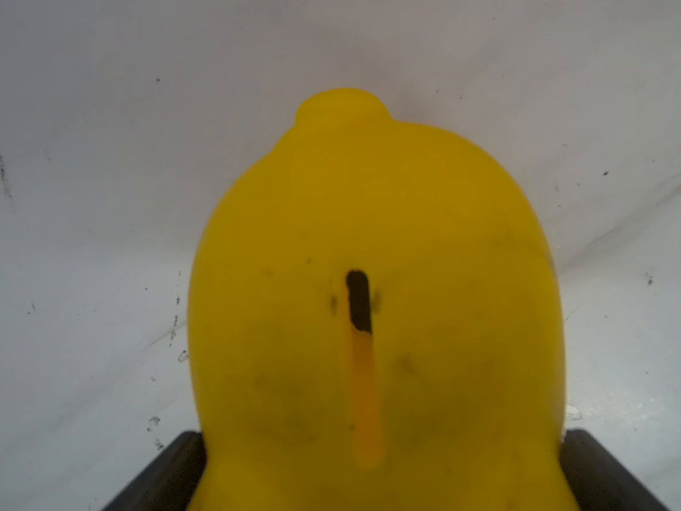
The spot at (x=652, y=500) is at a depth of 7.1 centimeters.
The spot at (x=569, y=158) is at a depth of 14.7 centimeters.
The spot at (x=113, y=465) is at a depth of 21.4 centimeters.
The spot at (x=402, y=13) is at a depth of 15.0 centimeters.
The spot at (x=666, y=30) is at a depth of 13.2 centimeters.
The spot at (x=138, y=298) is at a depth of 19.5 centimeters.
